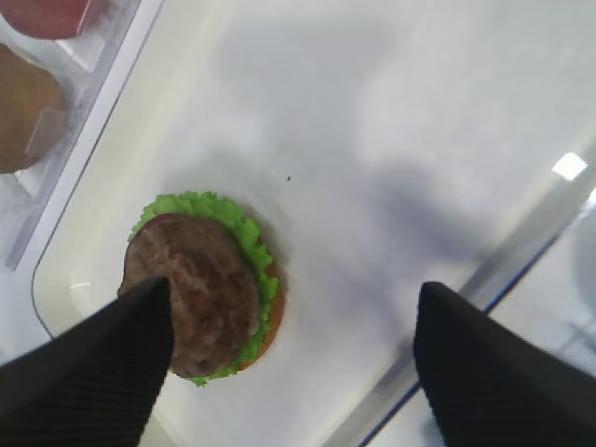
* **gripper tip distance to the patty at pixel (187,249):** 140 mm
